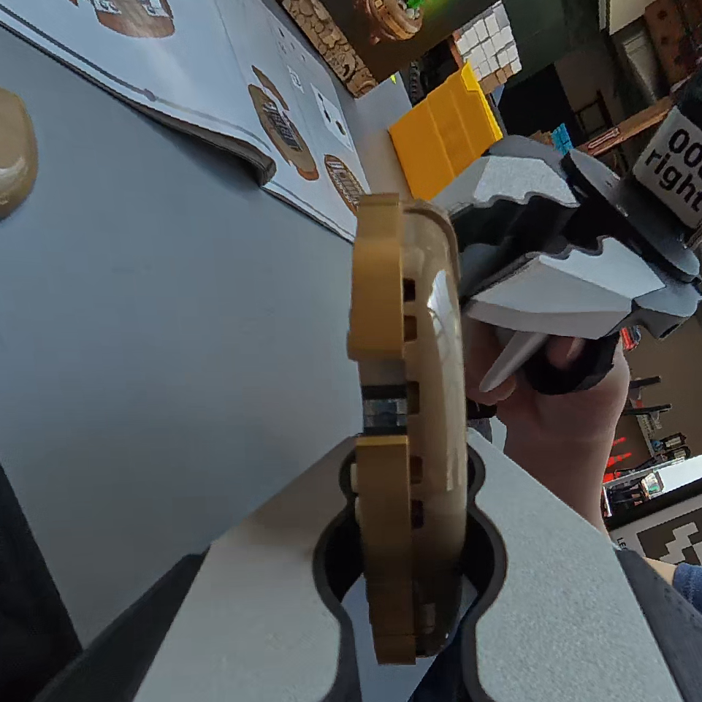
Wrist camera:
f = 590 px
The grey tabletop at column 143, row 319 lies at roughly 8.4 inches from the camera.
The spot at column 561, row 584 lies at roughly 3.1 inches from the camera.
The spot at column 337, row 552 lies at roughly 3.8 inches from the camera.
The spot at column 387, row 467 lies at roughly 3.6 inches from the camera.
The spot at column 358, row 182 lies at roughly 20.4 inches from the camera.
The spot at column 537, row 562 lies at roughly 3.3 inches from the camera.
